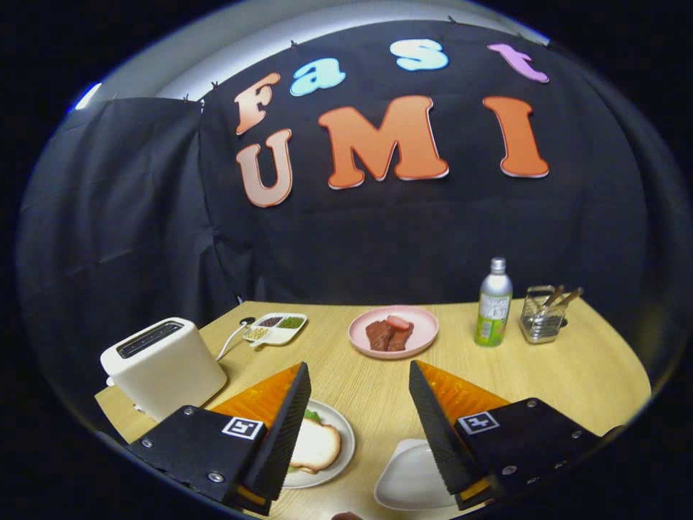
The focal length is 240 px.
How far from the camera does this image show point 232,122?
0.882 m

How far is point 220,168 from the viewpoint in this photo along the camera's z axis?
0.998 metres

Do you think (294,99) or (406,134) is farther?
(294,99)

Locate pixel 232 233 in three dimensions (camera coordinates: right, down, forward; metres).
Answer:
(-0.567, -0.154, 1.082)

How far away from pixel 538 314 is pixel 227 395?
0.636m

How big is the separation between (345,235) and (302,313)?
0.326 metres

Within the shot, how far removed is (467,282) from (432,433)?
2.225 feet

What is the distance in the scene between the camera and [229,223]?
3.517 feet

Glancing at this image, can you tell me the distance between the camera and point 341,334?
56.1cm

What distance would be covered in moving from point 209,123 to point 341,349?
144.8 cm

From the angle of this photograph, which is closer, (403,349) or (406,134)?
(403,349)

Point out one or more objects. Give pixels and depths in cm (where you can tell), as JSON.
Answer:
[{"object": "plate", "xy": [343, 440], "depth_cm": 22.3}, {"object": "table", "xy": [575, 375]}]

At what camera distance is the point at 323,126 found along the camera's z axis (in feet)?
2.302

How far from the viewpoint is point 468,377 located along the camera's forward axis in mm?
324

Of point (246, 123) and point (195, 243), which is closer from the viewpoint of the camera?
point (246, 123)

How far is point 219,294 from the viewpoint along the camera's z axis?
110.0cm

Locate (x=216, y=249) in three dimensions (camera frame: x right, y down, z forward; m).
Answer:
(-0.682, -0.069, 1.117)

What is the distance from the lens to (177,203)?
979 mm
